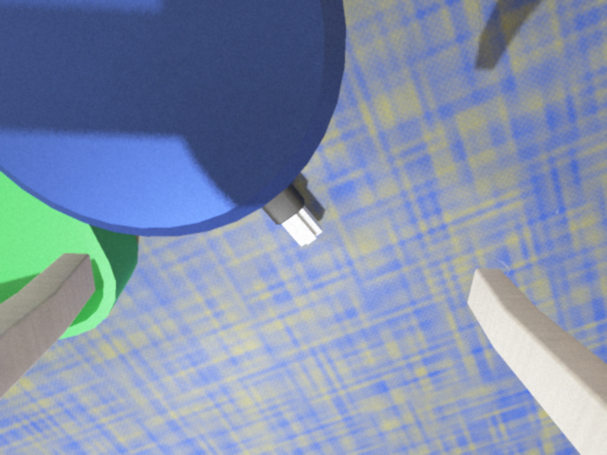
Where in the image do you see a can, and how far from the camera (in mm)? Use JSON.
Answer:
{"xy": [165, 105], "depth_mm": 81}

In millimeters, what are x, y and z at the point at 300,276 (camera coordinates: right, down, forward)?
(-2, 24, 225)

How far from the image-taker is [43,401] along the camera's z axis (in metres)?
0.258

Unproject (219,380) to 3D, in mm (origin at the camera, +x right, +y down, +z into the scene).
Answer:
(-46, 84, 253)

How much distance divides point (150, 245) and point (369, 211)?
0.338 ft

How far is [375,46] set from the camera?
18.1 cm

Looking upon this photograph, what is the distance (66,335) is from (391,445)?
0.193 meters

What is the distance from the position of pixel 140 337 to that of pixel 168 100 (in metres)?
0.188

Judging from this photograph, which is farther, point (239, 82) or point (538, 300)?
point (538, 300)

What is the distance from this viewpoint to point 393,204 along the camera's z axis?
8.26 inches

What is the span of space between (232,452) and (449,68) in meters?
0.242

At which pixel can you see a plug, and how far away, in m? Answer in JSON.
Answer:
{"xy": [293, 215], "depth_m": 0.198}

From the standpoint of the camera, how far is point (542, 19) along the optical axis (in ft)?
0.583

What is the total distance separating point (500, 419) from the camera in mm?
270

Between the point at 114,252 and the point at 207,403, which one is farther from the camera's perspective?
the point at 207,403

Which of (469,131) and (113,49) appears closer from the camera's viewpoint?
(113,49)

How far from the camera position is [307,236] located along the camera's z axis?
0.203 meters

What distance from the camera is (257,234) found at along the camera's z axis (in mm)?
215

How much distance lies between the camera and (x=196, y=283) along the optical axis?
226mm
